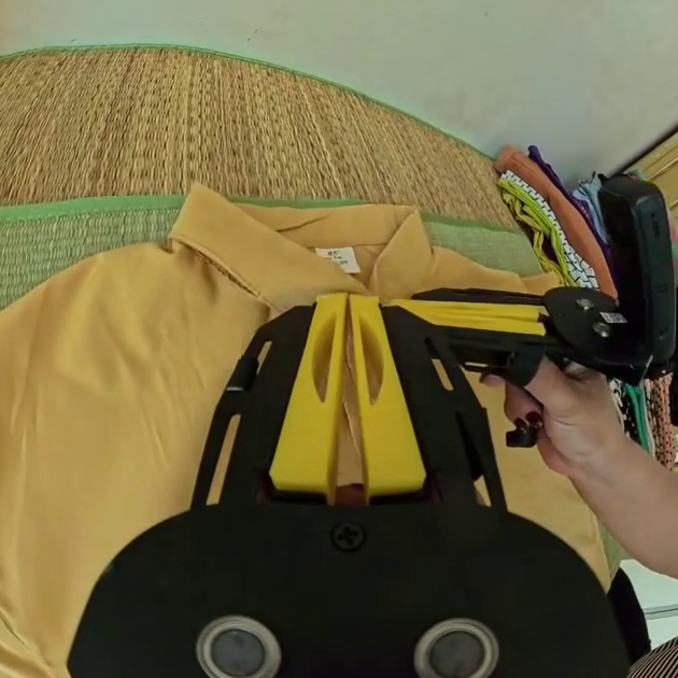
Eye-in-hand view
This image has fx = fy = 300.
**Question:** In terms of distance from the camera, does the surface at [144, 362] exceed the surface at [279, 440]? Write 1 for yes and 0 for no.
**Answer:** 1

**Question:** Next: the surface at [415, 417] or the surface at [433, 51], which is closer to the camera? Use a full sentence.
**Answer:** Of the surface at [415, 417] and the surface at [433, 51], the shallower in depth is the surface at [415, 417].

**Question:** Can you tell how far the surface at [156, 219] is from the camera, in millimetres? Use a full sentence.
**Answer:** The z-distance from the camera to the surface at [156, 219] is 216 millimetres.

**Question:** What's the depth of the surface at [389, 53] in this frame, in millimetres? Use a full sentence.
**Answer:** The surface at [389, 53] lies at roughly 381 millimetres from the camera.

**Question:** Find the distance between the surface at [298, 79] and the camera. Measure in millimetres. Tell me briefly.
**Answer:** The surface at [298, 79] sits 377 millimetres from the camera.

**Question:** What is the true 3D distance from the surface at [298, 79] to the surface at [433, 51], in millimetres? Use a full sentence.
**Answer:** The straight-line distance between the surface at [298, 79] and the surface at [433, 51] is 269 millimetres.

